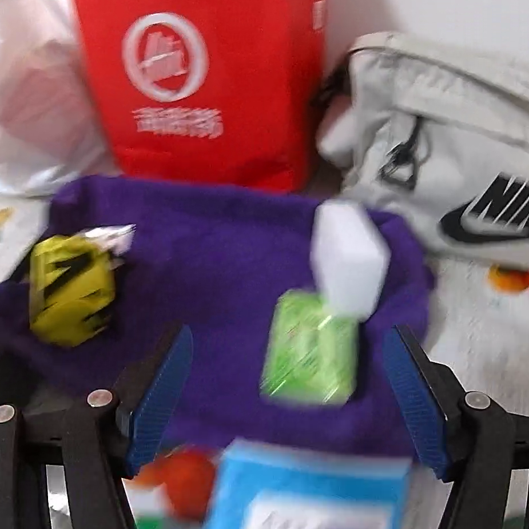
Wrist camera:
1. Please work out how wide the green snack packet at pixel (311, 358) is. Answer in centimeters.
5.7 cm
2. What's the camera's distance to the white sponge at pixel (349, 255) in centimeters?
21.4 cm
